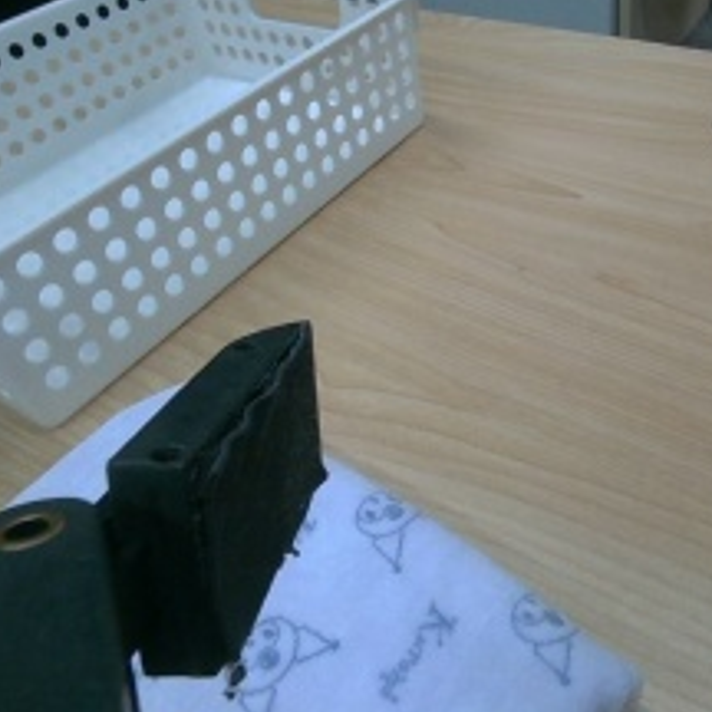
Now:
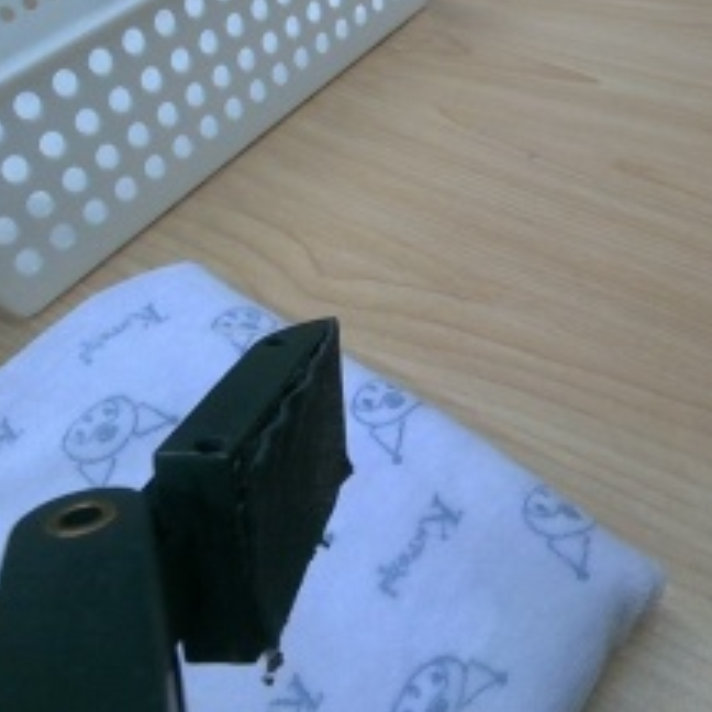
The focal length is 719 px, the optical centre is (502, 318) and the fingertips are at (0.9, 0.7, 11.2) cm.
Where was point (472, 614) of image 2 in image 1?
out of view
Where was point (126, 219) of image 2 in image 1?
[147, 333]
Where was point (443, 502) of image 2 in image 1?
[439, 610]
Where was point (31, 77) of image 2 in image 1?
[71, 216]
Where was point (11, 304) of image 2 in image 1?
[38, 416]
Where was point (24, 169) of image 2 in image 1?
[59, 295]
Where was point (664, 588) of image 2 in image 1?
[642, 689]
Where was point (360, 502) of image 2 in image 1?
[364, 612]
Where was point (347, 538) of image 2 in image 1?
[351, 645]
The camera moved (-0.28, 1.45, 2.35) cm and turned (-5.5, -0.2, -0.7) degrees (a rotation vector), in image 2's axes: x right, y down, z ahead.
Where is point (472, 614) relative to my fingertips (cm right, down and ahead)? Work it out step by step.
Match in image 1: out of view, so can't triangulate
Depth by eye ≈ 15.8 cm
Right of the camera = (x − centre x) × depth ÷ focal length = (472 − 502) × 15.8 ÷ 719 = -0.7 cm
Down from the camera = (y − centre y) × depth ÷ focal length = (614 − 318) × 15.8 ÷ 719 = 6.5 cm
Offset = (right, down, depth) − fingertips = (-0.7, 6.5, 15.8) − (0.9, 0.7, 11.2) = (-1.6, 5.8, 4.6) cm
Is that point where the fingertips would close? no
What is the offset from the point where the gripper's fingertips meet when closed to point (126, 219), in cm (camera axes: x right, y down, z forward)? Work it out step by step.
Match in image 1: (147, 333)
Lens distortion: small
Corrected for the turn = (147, 333) rotated by (5.5, 0.2, 0.7) degrees = (149, 260)
Parallax in y = 260 − 219 = 41 px
Pixels from centre = 260 − 318 = -58 px
Depth = (focal length × move down − pixels from centre × move ahead) ÷ parallax = (719 × 1.45 − (-58) × 2.35) ÷ 41 = (1042.55 − (-136.3)) ÷ 41 = 1178.85 ÷ 41 = 28.8 cm
Right of the camera = (x − centre x) × depth ÷ focal length = (126 − 502) × 28.8 ÷ 719 = -15.1 cm
Down from the camera = (y − centre y) × depth ÷ focal length = (219 − 318) × 28.8 ÷ 719 = -4.0 cm
Offset = (right, down, depth) − fingertips = (-15.1, -4.0, 28.8) − (0.9, 0.7, 11.2) = (-16.0, -4.7, 17.6) cm
Is that point where the fingertips would close? no
